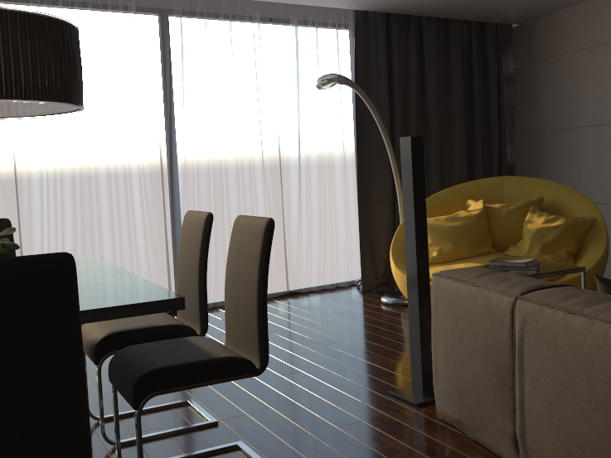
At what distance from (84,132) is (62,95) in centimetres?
312

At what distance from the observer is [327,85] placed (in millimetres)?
4745

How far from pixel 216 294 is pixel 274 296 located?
0.55m

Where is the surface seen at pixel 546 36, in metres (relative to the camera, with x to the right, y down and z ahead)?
(2.33, -1.85, 6.85)

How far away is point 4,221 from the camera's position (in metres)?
3.85

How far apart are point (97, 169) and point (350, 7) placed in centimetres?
249

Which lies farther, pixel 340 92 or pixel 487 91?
pixel 487 91

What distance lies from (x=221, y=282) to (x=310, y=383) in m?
2.47

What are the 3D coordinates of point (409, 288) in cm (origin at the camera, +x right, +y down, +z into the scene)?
(51, 29, 356)

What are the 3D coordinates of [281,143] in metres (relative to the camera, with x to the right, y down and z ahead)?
(-0.21, -0.76, 6.49)

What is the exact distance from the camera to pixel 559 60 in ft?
22.0

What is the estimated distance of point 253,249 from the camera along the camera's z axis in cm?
277

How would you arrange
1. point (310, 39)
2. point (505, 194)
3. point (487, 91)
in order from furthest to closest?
1. point (487, 91)
2. point (310, 39)
3. point (505, 194)

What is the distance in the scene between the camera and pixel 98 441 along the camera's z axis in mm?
3275

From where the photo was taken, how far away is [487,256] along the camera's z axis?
5.04m

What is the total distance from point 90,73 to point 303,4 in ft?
5.88

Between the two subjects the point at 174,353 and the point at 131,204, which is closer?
the point at 174,353

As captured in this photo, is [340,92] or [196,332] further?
[340,92]

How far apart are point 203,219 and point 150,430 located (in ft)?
3.21

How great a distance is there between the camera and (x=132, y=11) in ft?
18.8

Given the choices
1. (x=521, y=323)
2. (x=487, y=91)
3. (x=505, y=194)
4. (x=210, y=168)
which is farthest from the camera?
(x=487, y=91)

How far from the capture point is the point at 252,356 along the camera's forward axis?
2.77 m

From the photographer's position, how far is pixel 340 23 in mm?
6810
